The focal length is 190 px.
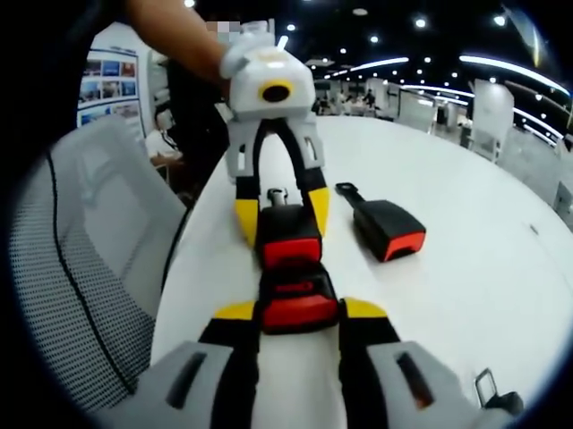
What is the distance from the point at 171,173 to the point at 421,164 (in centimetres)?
205.1

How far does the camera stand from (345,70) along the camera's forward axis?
4.230m

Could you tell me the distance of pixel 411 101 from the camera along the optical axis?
375.3cm

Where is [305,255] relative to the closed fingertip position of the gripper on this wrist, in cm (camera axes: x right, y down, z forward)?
(0.6, -3.4, 1.9)

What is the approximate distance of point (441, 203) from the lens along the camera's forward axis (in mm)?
231

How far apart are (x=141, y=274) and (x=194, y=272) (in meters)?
0.061

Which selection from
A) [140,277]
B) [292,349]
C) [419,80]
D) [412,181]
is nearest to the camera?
[292,349]

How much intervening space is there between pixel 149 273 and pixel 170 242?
0.188 feet

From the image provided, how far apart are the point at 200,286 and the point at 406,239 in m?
0.183

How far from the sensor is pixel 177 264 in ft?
0.543

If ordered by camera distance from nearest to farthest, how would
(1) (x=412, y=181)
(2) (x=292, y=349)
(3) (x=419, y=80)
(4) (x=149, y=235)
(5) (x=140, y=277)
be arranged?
(2) (x=292, y=349) → (5) (x=140, y=277) → (4) (x=149, y=235) → (1) (x=412, y=181) → (3) (x=419, y=80)

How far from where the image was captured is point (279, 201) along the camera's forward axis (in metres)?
0.244

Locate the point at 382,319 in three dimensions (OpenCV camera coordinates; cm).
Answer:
(4.5, 5.0, 7.6)

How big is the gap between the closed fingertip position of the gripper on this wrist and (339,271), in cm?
4.8

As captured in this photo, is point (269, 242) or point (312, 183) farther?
point (312, 183)

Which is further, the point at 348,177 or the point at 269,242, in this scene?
the point at 348,177

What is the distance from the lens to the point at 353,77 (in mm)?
4275

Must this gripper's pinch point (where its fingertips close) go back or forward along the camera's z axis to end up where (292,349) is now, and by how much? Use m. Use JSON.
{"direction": "back", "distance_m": 0.025}

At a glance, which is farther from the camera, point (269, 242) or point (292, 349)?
point (269, 242)

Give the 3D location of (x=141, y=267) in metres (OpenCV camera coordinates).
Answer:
(-0.152, 0.049, 0.142)

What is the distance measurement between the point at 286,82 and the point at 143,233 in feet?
0.677

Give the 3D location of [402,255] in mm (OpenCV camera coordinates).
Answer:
(101, 33, 151)

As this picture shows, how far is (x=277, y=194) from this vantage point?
0.258 metres

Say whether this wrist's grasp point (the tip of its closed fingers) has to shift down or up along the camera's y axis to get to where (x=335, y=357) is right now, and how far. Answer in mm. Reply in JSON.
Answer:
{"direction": "down", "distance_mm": 25}

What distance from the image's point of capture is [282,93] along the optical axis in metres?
0.131

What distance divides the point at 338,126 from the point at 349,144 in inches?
15.68

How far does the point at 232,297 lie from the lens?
0.136 metres
